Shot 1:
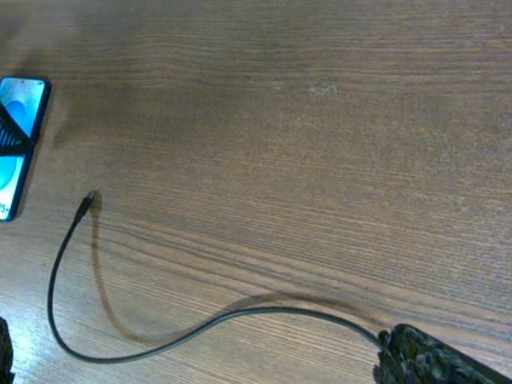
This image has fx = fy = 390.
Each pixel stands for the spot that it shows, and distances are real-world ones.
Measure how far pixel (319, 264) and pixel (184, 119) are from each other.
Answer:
6.8 inches.
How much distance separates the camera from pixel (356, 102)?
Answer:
12.4 inches.
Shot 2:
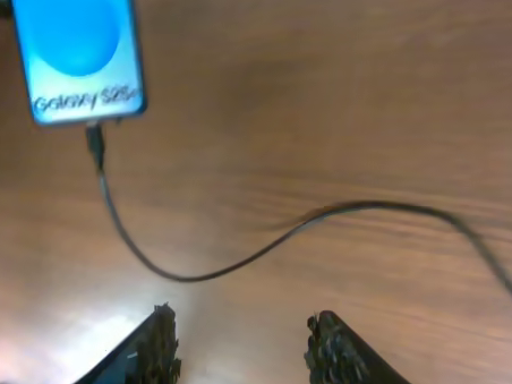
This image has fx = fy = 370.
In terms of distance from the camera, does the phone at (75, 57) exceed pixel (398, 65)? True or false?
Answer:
False.
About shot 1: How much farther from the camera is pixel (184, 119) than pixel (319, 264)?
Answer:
2.1 inches.
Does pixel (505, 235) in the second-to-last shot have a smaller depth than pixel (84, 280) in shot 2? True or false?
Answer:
True.
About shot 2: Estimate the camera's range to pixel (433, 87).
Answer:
12.4 inches.
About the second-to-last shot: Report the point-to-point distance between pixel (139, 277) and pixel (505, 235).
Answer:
10.8 inches.
